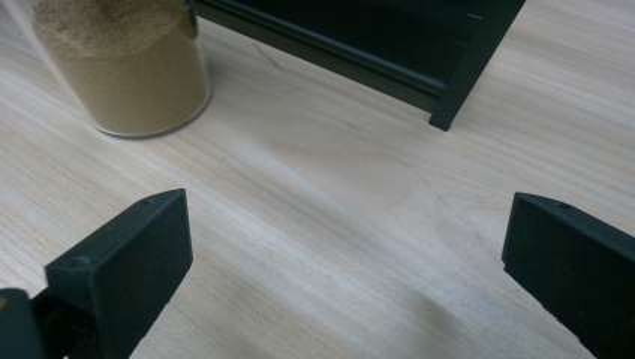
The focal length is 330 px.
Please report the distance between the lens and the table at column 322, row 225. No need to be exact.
167 mm

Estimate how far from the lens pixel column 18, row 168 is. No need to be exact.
174 mm

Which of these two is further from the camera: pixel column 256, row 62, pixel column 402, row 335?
pixel column 256, row 62

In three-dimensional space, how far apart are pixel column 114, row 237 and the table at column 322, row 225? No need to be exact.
114 mm

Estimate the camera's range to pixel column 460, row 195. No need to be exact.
185 mm

